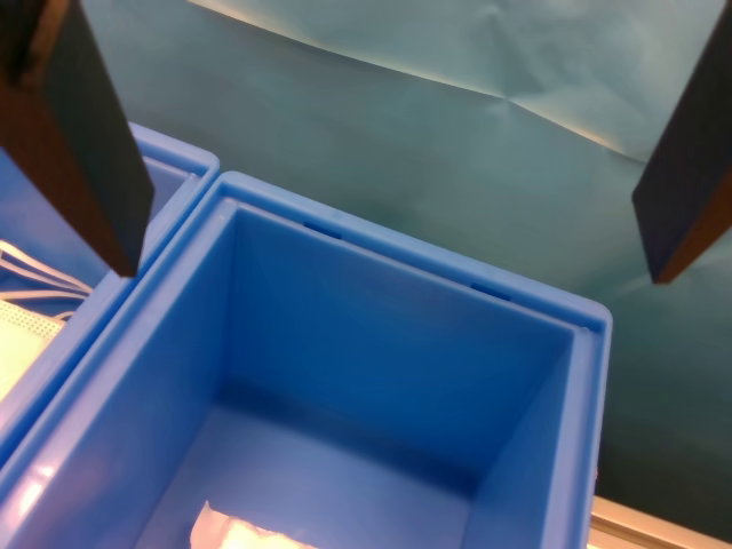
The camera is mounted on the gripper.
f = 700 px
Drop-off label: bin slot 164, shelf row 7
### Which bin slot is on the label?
Bin slot 164

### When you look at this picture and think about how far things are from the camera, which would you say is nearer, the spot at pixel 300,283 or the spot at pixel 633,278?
The spot at pixel 300,283

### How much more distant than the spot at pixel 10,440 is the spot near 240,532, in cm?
About 11.8 cm

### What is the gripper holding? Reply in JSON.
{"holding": null}

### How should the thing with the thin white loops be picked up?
Grip its flat body gently and avoid snagging or pulling the thin loops.

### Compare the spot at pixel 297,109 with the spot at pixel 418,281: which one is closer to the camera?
The spot at pixel 418,281

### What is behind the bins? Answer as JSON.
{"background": "creased teal sheet"}

